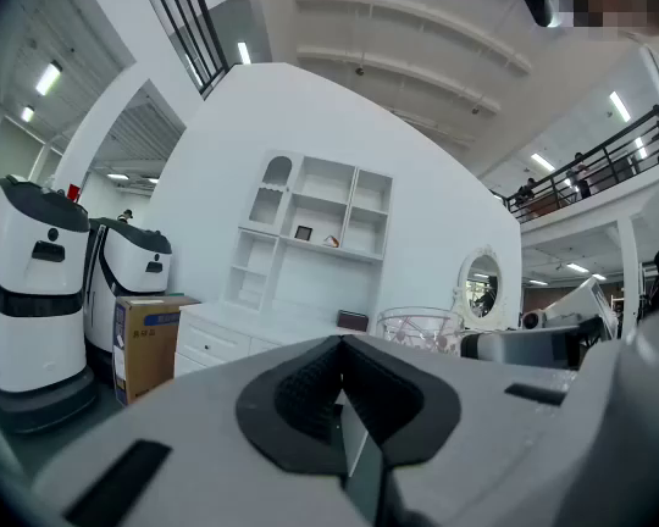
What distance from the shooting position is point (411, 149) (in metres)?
1.51

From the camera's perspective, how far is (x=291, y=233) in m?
1.41

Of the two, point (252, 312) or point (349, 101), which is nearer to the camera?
point (252, 312)

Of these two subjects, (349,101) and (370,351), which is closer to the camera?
(370,351)

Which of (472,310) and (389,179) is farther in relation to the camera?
(472,310)

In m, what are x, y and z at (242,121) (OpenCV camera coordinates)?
(-0.936, -1.463, 1.507)

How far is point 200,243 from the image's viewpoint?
140.3 centimetres

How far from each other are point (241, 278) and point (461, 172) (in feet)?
7.64

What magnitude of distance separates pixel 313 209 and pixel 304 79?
5.792ft

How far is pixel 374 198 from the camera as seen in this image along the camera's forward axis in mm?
1422

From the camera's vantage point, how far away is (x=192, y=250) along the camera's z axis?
4.584 feet

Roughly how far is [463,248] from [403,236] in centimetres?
62.5

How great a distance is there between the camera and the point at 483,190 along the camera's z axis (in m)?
1.52

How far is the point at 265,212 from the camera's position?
1215 mm

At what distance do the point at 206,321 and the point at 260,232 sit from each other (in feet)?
2.07

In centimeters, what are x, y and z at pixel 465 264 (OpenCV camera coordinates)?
(122.1, 2.6, 142.3)

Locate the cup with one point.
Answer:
(417, 327)

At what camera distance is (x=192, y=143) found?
58.76 inches
